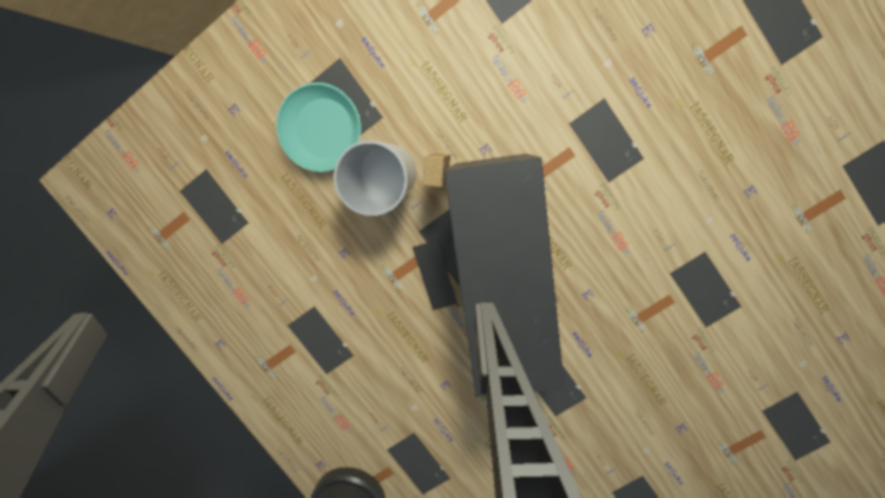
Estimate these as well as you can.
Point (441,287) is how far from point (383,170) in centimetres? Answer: roughly 13.7 cm
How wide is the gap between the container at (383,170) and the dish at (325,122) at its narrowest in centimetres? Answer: roughly 0.7 cm
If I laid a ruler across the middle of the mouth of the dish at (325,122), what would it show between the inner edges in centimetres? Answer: roughly 8.2 cm
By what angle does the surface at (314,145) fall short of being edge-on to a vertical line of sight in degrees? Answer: roughly 88°
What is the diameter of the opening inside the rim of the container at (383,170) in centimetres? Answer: roughly 6.1 cm
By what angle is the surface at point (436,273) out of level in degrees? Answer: roughly 0°
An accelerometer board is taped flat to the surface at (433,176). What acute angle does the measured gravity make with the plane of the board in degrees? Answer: roughly 89°
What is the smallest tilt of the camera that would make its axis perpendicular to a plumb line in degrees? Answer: roughly 77°
